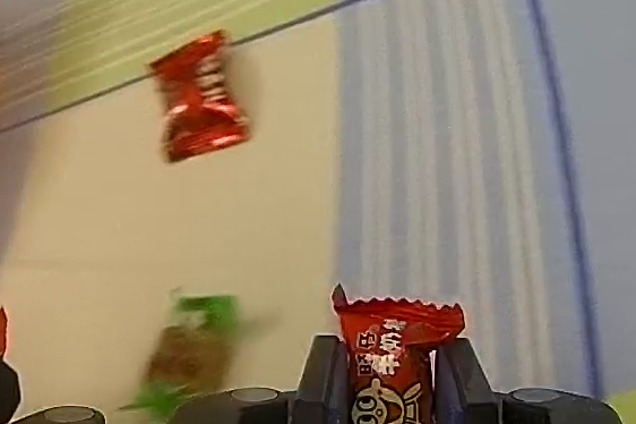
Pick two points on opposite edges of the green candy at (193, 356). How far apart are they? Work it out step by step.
Real size ≈ 2.3 cm
Endpoints: (158, 342), (229, 371)
Size in the image = sqrt((229 - 158)^2 + (371 - 342)^2) = 77 px
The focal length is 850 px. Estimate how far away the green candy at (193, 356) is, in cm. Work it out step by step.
Depth = focal length * real size / size in the image = 850 * 2.3 / 77 = 25.4 cm
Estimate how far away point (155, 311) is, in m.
0.266
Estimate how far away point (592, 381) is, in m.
0.197
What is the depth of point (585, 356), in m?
0.202
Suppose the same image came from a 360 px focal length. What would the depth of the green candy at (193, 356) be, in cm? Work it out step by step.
Depth = focal length * real size / size in the image = 360 * 2.3 / 77 = 10.8 cm
